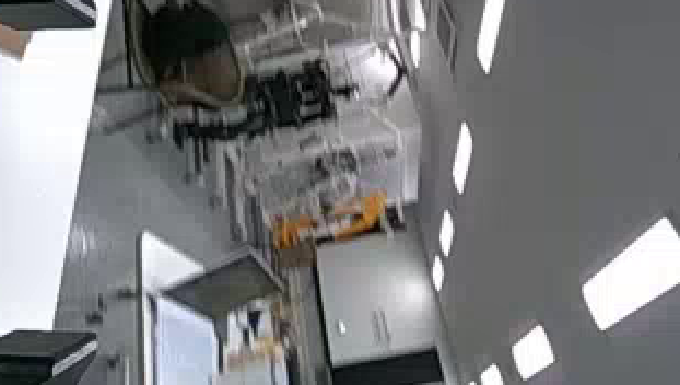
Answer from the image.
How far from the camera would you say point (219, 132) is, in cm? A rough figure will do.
Approximately 345cm.
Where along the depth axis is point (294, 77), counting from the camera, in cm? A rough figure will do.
316cm from the camera.
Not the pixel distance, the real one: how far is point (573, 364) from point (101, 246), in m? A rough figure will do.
About 3.73m, straight-line.
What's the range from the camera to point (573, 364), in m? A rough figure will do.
4.03m from the camera.
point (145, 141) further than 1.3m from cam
Yes.
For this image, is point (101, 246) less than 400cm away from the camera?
Yes.
